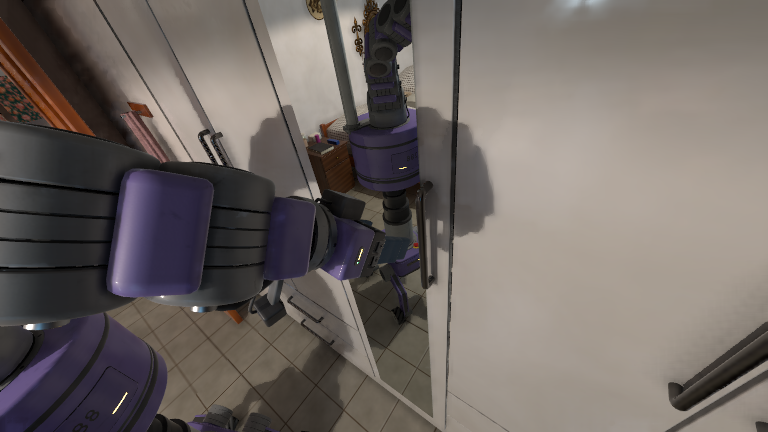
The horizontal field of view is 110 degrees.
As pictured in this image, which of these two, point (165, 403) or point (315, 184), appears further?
point (165, 403)

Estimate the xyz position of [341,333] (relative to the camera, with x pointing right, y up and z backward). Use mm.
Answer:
(-195, -538, -1245)

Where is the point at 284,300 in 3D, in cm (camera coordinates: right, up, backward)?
(-57.6, -48.9, -157.3)

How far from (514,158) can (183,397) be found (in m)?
1.968

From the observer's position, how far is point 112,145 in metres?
0.132

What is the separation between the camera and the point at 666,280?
12.05 inches

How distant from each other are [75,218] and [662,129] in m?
0.408

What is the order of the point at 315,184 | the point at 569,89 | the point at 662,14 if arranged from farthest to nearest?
the point at 315,184, the point at 569,89, the point at 662,14

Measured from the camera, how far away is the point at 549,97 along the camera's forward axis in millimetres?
274

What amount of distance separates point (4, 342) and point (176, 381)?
1421mm

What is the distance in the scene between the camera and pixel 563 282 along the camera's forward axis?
1.272 ft

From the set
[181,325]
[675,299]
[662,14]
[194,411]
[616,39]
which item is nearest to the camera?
[662,14]

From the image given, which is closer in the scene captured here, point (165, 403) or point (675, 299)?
point (675, 299)

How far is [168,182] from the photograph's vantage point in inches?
5.44

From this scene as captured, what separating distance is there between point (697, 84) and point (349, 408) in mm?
1568

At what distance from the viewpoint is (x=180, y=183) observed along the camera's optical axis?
14.1 centimetres

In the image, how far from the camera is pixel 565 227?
0.340 meters

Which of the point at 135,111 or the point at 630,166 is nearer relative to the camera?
the point at 630,166

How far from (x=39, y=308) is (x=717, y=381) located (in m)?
0.564

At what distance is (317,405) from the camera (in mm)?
1343

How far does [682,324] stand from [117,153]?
54.5 cm

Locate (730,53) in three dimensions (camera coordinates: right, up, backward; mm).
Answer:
(250, 117, -196)

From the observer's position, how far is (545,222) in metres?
0.352
